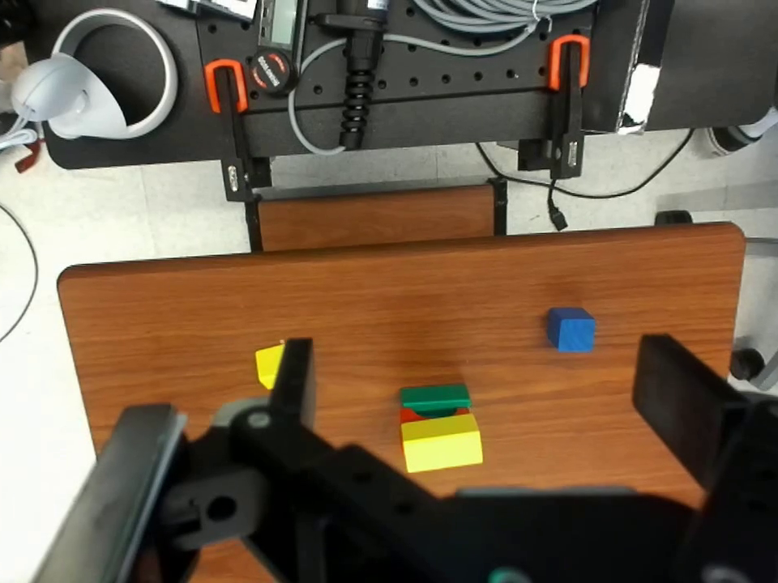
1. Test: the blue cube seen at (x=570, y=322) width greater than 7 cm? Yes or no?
no
